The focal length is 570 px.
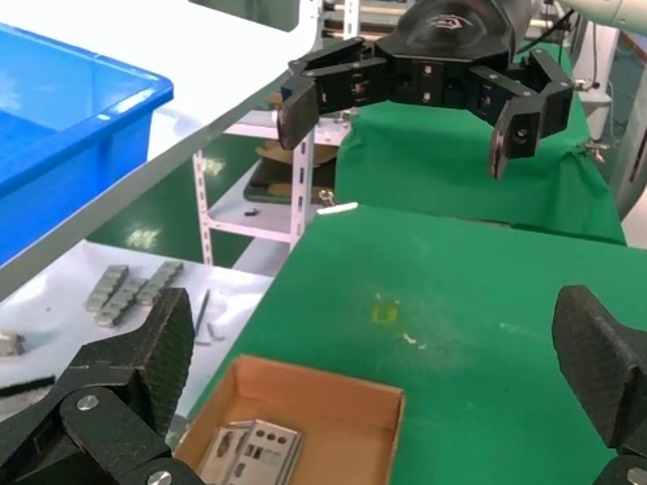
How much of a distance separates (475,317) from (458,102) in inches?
18.54

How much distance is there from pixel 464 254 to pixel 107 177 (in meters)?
0.60

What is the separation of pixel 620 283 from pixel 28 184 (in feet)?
2.61

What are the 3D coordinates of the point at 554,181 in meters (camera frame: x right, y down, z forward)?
(0.565, -0.149, 1.384)

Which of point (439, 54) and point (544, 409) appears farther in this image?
point (544, 409)

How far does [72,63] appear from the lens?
0.45 metres

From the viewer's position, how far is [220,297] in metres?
0.96

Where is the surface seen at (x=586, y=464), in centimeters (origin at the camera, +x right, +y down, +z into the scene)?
(26.1, 22.1, 55.0)

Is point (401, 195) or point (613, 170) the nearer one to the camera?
point (401, 195)

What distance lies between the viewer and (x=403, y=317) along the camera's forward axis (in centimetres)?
74.5

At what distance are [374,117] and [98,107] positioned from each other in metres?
1.02

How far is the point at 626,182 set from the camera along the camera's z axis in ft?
6.06

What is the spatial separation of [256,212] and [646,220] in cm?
129.9

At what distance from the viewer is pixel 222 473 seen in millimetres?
516

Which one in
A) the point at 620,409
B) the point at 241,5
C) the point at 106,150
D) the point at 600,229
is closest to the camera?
the point at 620,409

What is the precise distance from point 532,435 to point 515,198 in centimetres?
94.2

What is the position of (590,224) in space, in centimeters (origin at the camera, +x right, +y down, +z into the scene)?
(63.3, -4.3, 134.0)

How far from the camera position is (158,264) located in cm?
104.0

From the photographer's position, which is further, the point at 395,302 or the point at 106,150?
the point at 395,302

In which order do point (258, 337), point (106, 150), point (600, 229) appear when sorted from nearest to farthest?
point (106, 150)
point (258, 337)
point (600, 229)

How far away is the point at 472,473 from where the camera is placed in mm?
537

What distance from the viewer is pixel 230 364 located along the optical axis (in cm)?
60.1

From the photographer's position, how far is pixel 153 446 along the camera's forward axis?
96 millimetres
